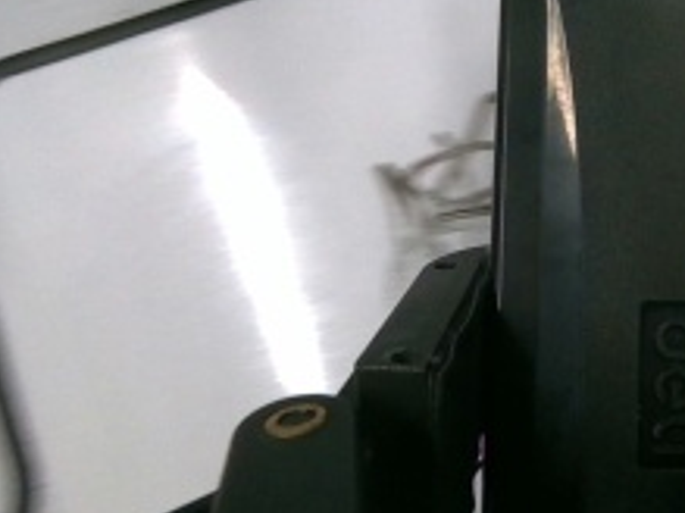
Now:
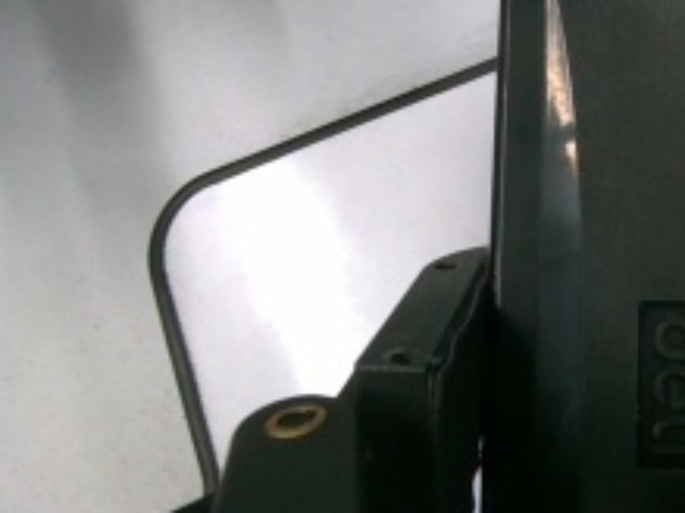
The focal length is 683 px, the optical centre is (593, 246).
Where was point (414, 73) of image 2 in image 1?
out of view
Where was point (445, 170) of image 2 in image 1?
[351, 76]
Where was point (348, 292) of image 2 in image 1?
[216, 234]
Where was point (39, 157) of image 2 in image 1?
out of view
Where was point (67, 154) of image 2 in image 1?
out of view
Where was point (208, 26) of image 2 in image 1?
out of view
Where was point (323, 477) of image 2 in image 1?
on the gripper
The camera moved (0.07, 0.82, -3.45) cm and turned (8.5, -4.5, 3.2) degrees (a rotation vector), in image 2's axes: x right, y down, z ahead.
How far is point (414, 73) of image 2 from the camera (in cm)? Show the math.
Same point in image 1: out of view, so can't triangulate
Estimated depth ≈ 16.9 cm
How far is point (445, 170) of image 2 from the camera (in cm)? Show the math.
Same point in image 1: (351, 76)
Lens distortion: small
Without the rotation = (351, 76) rotated by (-8.5, 4.5, -3.2) degrees = (409, 195)
Shift in x = 409 − 445 = -36 px
Pixels from centre = 409 − 593 = -184 px
Depth = (focal length × move right − pixels from centre × move ahead) ÷ shift = (683 × 0.07 − (-184) × (-3.45)) ÷ (-36) = (47.81 − 634.8) ÷ (-36) = -586.99 ÷ (-36) = 16.3 cm
